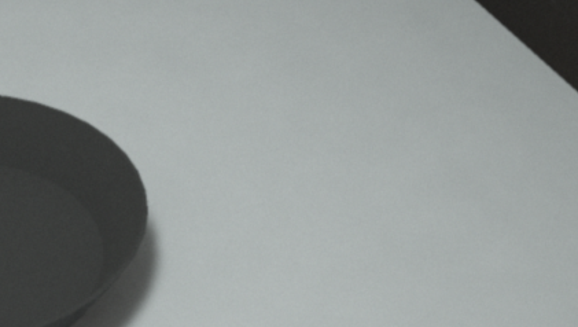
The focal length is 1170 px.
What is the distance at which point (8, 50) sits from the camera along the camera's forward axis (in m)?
0.94

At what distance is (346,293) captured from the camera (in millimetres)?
771

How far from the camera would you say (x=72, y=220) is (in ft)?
2.58

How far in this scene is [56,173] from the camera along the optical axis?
814mm

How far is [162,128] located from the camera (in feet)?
2.91

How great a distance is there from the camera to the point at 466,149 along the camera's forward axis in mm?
917

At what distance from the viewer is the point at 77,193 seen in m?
0.81

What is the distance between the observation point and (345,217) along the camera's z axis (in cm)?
83.2
